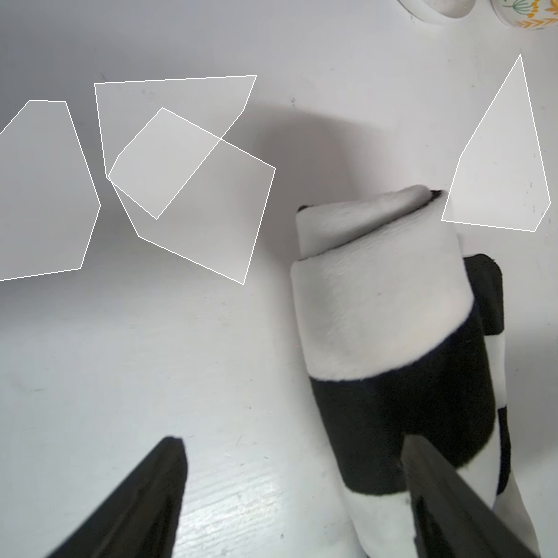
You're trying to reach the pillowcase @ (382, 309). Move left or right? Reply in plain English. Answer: The side of the gripper that the pillowcase @ (382, 309) is on is the right.
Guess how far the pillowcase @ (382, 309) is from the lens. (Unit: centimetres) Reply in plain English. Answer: Seen from the camera, the pillowcase @ (382, 309) lies at a depth of 13.3 centimetres.
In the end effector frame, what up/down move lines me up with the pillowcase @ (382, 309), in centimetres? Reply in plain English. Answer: In the gripper frame, the vertical correction needed to align with the pillowcase @ (382, 309) is 1.5 centimetres up.
